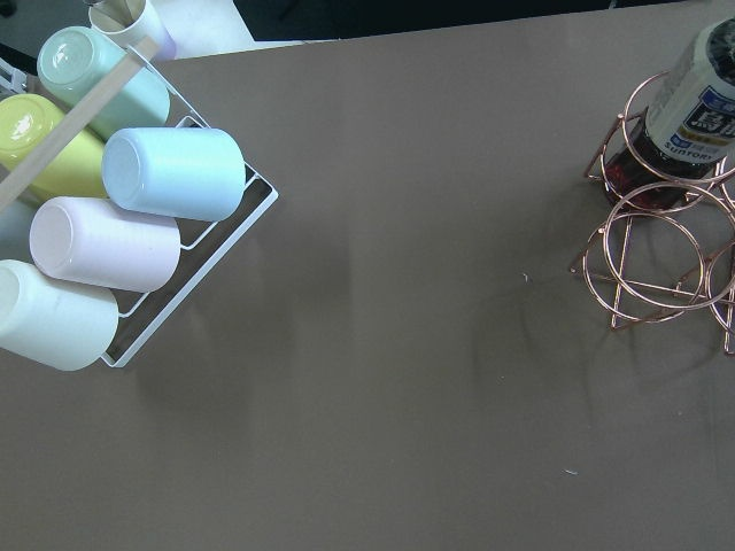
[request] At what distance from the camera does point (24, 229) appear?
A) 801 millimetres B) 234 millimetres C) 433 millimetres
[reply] C
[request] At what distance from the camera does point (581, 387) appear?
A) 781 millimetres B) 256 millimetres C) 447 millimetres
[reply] C
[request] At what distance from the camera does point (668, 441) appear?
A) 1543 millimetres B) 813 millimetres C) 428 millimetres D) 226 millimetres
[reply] C
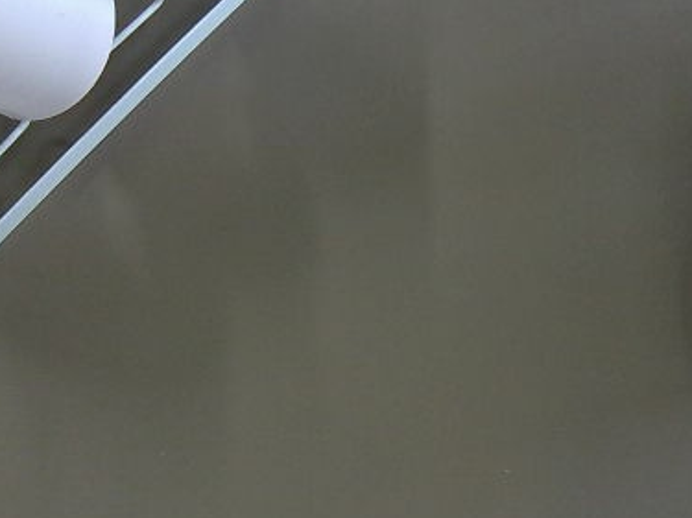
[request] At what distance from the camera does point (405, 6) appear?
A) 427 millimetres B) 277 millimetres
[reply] A
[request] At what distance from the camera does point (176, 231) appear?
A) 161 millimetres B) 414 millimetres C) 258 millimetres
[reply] B
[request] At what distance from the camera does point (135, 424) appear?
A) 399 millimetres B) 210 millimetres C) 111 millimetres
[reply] A
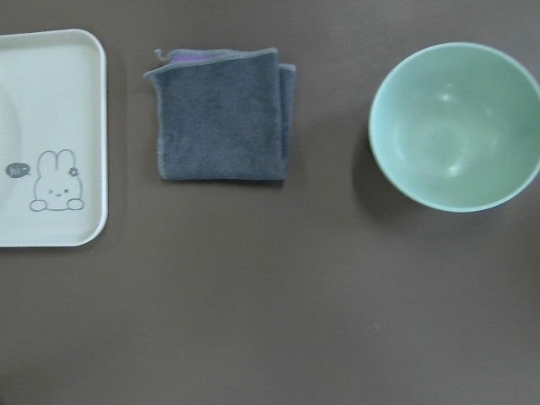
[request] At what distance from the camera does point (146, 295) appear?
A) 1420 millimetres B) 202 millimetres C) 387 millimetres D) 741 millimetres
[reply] C
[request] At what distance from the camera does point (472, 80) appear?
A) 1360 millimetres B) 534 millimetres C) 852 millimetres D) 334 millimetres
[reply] D
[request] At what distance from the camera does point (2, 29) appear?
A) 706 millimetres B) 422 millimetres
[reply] B
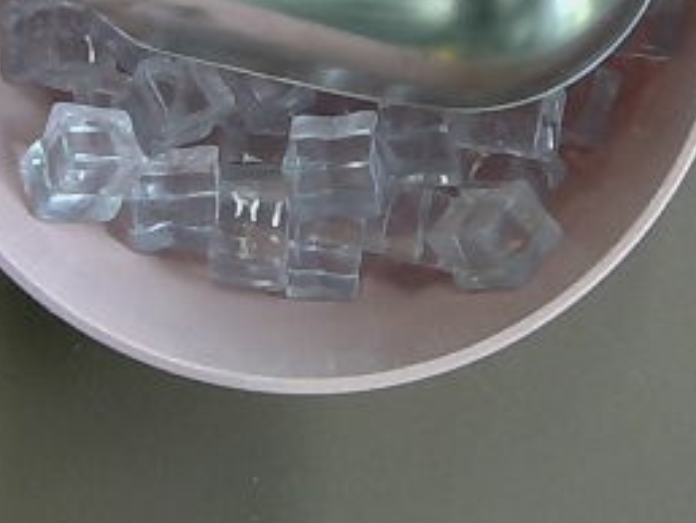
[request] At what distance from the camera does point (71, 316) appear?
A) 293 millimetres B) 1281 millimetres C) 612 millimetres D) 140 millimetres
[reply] A
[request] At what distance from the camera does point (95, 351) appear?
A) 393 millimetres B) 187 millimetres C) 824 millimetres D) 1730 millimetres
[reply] A
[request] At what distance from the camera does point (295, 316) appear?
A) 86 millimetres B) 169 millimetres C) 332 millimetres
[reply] C
